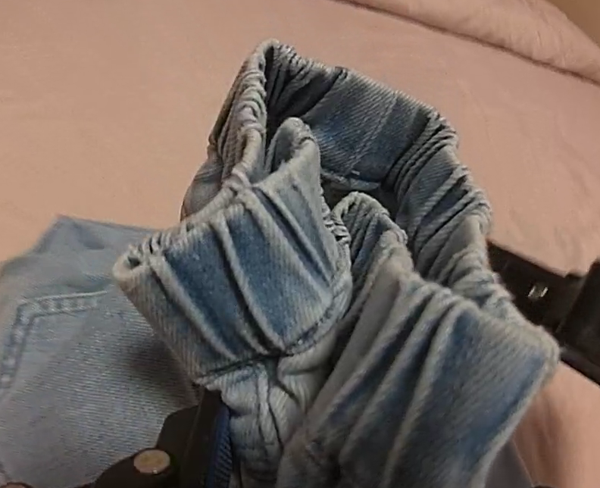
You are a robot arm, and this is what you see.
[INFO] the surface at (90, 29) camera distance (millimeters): 391
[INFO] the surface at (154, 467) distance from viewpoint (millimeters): 72
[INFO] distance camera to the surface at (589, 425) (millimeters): 249
